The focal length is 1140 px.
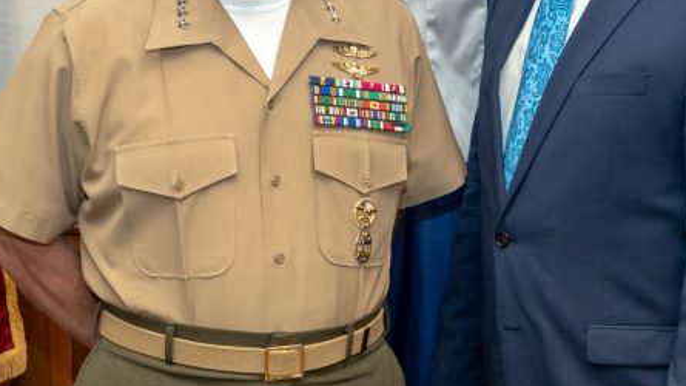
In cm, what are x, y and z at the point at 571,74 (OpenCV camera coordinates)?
(29, -15, 145)

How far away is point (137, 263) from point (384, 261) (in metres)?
0.35

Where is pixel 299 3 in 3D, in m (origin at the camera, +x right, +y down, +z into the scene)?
(-0.06, -0.27, 1.60)

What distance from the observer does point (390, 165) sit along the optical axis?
1622 mm

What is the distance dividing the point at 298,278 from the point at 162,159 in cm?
24

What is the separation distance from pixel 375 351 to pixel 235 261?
0.27 metres

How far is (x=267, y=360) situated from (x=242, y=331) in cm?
5

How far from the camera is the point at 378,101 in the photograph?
5.32ft

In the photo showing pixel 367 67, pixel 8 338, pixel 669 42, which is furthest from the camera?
pixel 8 338

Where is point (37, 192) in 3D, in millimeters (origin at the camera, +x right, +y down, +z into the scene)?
(-415, -3, 1582)

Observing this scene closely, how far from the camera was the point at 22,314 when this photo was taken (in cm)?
232

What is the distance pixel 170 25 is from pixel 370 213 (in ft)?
1.24

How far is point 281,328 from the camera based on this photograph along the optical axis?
155 centimetres

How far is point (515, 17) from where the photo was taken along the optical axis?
5.36ft

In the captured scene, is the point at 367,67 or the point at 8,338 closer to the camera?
the point at 367,67

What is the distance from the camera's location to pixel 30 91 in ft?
5.07

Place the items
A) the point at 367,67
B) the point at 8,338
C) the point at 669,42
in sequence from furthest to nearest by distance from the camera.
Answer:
the point at 8,338
the point at 367,67
the point at 669,42

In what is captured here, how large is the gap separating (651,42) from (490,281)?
0.41 meters

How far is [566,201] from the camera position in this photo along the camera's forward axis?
1.47m

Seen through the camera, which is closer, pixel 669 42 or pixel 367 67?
pixel 669 42

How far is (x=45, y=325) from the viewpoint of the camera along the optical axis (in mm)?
2327

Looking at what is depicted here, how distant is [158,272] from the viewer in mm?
1563

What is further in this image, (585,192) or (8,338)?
(8,338)
